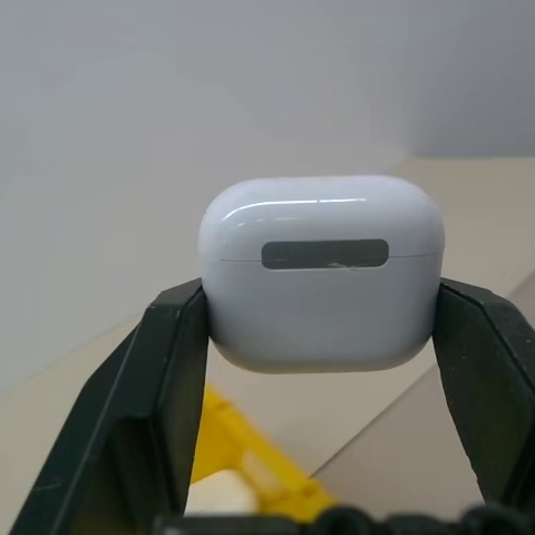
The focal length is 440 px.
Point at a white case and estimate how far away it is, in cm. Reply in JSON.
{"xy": [319, 273], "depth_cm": 8.5}
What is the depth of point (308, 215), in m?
0.083
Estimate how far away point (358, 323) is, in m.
0.089
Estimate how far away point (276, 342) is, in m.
0.090
